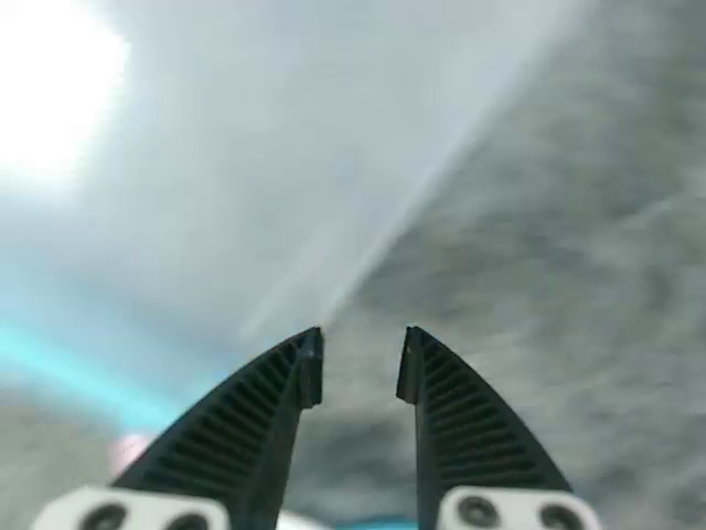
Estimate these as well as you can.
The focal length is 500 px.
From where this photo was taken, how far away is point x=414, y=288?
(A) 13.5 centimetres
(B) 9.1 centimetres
(A)
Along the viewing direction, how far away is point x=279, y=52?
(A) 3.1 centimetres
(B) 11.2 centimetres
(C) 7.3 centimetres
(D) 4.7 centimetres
(B)
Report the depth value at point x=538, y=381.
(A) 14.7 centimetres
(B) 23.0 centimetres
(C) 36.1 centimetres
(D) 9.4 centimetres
(A)
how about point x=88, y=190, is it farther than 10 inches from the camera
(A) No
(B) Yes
(A)
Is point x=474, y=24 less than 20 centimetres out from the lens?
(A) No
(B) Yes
(B)
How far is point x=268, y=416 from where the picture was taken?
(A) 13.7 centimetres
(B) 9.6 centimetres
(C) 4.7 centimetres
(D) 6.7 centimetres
(B)
